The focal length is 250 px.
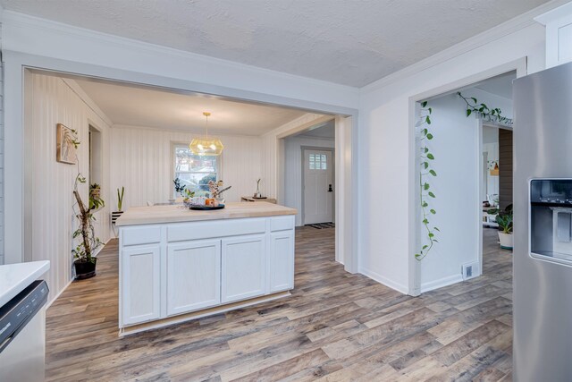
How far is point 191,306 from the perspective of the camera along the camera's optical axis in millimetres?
2170

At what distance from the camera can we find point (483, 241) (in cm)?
498

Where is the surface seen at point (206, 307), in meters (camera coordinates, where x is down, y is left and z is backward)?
(1.06, 0.72, -2.23)

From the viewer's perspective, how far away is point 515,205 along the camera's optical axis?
1.42 m

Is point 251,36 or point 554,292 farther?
point 251,36

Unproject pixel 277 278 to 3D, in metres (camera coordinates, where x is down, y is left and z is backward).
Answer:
(0.92, 0.09, -2.57)

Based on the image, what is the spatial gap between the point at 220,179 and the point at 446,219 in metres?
4.83

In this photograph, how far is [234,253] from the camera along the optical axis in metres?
2.34

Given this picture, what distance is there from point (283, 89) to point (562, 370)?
2.96 meters

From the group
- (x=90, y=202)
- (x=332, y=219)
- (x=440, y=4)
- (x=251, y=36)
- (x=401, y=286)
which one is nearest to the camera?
(x=440, y=4)

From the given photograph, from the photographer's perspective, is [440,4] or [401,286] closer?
[440,4]

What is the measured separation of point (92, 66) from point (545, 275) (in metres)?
3.38

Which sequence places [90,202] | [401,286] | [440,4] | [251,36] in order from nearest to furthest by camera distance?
[440,4] < [251,36] < [401,286] < [90,202]

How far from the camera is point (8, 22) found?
1.80m

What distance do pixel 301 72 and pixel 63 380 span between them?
10.6 ft

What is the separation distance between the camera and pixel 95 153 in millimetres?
4441

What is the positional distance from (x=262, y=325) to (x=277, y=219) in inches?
38.3

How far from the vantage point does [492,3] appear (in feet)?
5.56

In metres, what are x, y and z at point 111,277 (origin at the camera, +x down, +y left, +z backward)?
(1.12, 2.25, -3.16)

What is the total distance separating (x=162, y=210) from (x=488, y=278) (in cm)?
397

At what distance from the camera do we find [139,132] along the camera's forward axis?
17.7ft

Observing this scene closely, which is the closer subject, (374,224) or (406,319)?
(406,319)

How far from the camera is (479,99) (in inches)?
125
